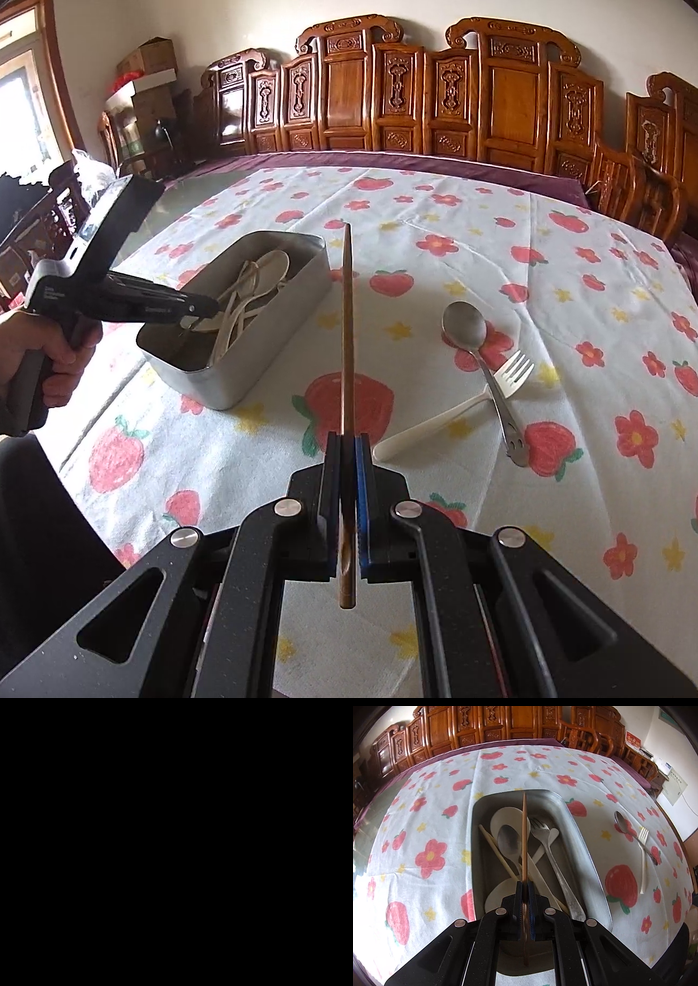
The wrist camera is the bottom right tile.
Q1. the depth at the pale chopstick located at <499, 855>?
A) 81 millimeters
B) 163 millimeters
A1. B

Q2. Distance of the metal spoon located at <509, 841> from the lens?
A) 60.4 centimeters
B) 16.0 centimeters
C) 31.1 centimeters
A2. B

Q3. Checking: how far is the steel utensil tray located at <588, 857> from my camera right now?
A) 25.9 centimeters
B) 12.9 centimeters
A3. B

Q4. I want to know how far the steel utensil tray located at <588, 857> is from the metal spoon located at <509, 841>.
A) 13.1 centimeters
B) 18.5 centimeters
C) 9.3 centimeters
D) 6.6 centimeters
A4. C

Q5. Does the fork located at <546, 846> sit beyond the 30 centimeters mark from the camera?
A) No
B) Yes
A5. A

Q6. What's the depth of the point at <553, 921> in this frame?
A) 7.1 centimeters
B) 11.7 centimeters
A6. A

